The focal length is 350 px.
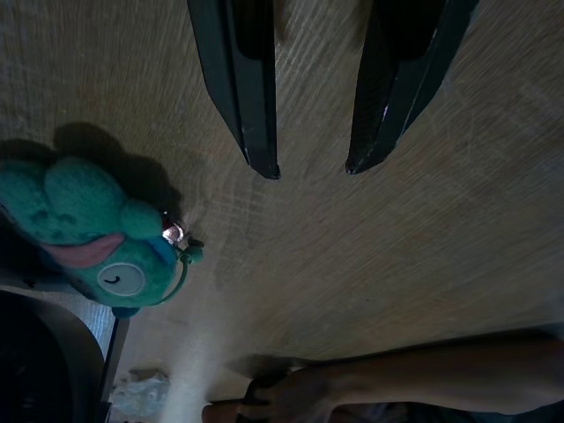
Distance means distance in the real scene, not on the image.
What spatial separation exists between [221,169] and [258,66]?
0.109 meters

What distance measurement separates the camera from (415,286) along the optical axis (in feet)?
0.917

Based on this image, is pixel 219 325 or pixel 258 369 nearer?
pixel 219 325

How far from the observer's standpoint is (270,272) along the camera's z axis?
0.258 metres

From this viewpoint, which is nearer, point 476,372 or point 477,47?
point 477,47

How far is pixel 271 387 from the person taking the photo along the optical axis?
451 millimetres

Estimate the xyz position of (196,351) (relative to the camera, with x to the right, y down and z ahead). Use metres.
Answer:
(-0.099, 0.156, 0.413)

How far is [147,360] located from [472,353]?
1.256 ft

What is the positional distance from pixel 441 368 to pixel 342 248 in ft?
0.802

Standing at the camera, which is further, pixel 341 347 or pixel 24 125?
pixel 341 347

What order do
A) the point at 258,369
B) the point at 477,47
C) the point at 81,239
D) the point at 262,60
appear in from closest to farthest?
1. the point at 262,60
2. the point at 477,47
3. the point at 81,239
4. the point at 258,369

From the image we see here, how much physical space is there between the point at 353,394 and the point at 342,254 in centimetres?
27.4

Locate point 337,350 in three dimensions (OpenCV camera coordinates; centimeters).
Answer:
(6.6, 15.5, 41.2)

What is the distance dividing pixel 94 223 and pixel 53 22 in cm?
8.0

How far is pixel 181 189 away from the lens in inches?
7.28

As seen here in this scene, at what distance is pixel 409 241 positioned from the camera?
0.739 feet

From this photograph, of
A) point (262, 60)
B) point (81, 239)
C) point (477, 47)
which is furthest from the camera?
point (81, 239)

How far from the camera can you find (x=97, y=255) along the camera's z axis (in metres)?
0.168

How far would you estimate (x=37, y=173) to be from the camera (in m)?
0.158

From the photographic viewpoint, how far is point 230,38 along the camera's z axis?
0.207 ft

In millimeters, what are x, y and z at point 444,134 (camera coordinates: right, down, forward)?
(73, -37, 156)

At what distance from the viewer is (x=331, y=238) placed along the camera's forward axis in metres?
0.223

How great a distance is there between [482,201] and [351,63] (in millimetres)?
116
